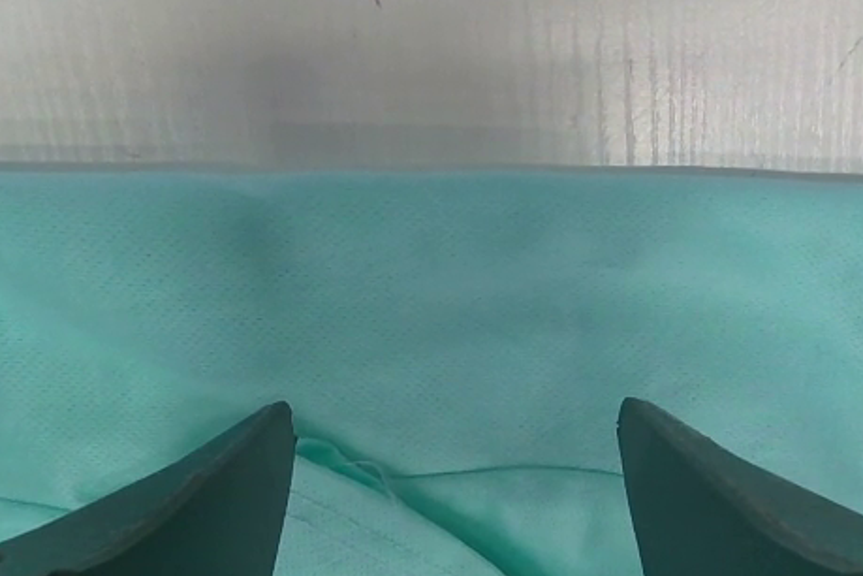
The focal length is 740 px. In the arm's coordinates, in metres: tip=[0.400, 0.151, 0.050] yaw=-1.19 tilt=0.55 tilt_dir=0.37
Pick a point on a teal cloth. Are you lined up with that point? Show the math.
Teal cloth: at (68, 326)
Going straight down, the gripper lands at: (455, 368)
Gap right in the picture ≈ -0.090 m
Gap up in the picture ≈ 0.011 m
Picture right, in the arm's axes = (cos(yaw), sin(yaw)) = (cos(-1.19), sin(-1.19)) = (0.372, -0.928)
Picture up, in the arm's axes = (-sin(yaw), cos(yaw)) = (0.928, 0.372)
Move = gap right × picture right + gap up × picture up = -0.090 × (0.372, -0.928) + 0.011 × (0.928, 0.372) = (-0.023, 0.088) m
New position = tip + move = (0.400, 0.151) + (-0.023, 0.088) = (0.377, 0.239) m
Length of the move = √((-0.023)² + 0.088²) = 0.091 m
Lined up (within 0.02 m)? 0.091 ≥ 0.02, so no
